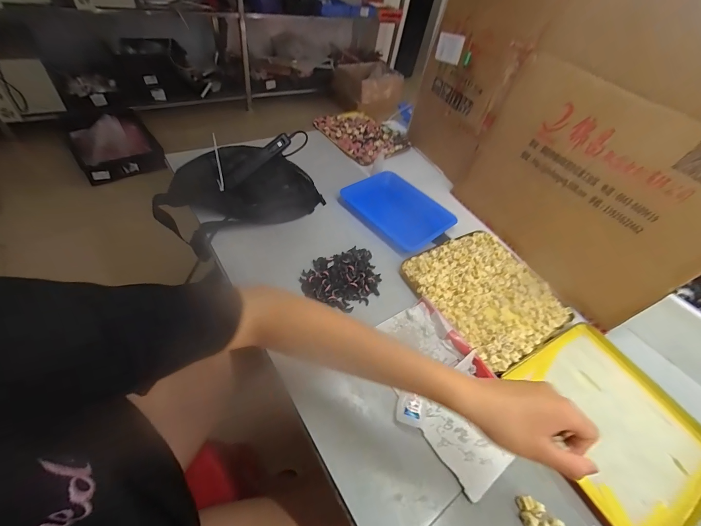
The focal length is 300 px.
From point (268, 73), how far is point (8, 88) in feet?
4.743

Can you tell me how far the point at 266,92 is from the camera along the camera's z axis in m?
2.277

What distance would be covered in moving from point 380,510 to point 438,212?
0.528 meters

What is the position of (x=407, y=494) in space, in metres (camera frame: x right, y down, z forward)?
(0.066, 0.266, 0.343)

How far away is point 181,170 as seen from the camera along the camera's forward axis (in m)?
0.577

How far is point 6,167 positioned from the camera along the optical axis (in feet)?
4.664

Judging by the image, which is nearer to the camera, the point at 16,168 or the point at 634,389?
the point at 634,389

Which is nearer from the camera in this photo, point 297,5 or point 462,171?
point 462,171

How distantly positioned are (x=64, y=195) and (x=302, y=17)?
1.915 m

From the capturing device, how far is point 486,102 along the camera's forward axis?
2.012 feet

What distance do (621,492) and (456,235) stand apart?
1.437 feet

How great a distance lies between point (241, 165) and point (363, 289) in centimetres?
34.5

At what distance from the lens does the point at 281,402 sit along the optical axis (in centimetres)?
59.1

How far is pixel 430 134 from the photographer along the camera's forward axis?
807 mm

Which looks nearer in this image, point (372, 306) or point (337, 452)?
point (337, 452)

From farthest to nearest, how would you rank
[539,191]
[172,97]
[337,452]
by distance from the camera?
[172,97] > [539,191] > [337,452]

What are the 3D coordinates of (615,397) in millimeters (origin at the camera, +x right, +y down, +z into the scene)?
(408, 207, 461)

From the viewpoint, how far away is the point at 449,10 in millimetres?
637

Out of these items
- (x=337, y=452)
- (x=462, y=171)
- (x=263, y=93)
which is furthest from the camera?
(x=263, y=93)

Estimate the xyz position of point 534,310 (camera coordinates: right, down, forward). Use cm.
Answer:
(32.3, 8.4, 52.7)

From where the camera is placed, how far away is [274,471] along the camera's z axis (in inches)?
20.97

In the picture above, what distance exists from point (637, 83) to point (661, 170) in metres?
0.132

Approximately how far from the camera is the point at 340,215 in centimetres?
63.1
